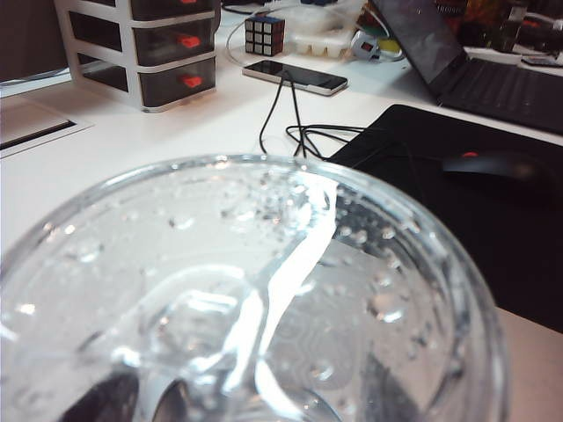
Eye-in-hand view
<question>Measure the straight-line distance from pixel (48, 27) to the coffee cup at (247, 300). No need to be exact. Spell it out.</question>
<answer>Forty-eight centimetres.</answer>
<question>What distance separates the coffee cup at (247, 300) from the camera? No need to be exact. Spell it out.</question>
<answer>Twenty-six centimetres.</answer>
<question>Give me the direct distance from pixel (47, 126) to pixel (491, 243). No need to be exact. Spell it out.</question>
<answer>Forty-seven centimetres.</answer>
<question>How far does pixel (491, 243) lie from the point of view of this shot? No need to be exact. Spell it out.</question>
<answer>Thirty-two centimetres.</answer>
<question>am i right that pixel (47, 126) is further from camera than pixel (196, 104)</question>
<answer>No.</answer>
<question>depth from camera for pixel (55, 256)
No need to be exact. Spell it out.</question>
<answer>Twenty-eight centimetres.</answer>
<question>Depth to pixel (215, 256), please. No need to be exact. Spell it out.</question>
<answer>Thirty centimetres.</answer>
